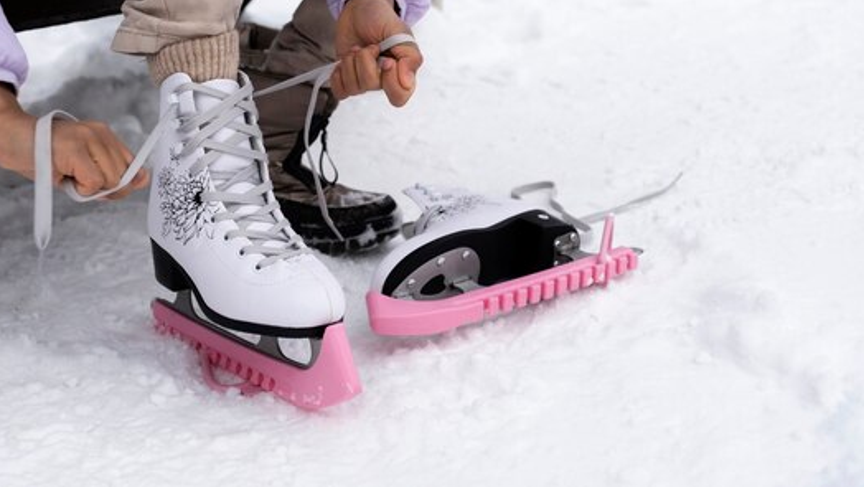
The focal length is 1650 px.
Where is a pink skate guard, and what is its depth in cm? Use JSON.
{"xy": [497, 293], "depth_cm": 148.0}
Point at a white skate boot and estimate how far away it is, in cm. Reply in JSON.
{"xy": [238, 253], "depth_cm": 141.9}
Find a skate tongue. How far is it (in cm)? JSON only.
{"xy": [231, 139], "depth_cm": 145.9}
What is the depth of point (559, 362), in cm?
143.8
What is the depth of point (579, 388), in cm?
139.6
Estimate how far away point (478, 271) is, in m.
1.549
